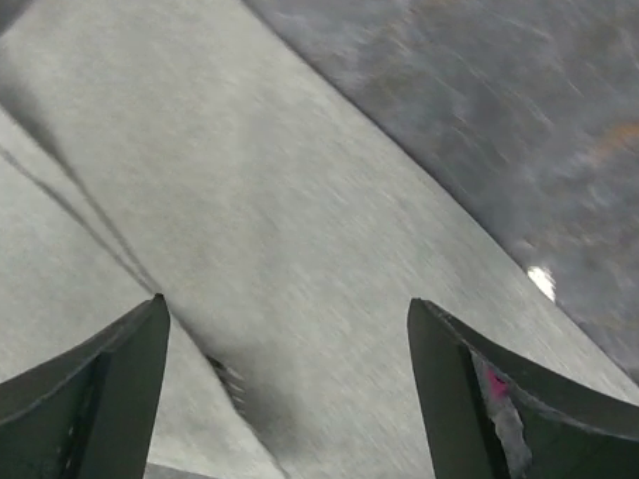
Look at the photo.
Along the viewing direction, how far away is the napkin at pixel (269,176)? About 30.4 cm.
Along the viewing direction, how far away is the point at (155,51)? About 32.3 cm.
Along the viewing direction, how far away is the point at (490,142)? About 27.2 cm.
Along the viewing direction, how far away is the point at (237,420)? About 31.1 cm.
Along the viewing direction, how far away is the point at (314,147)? About 29.6 cm.
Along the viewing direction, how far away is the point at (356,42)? About 28.9 cm.
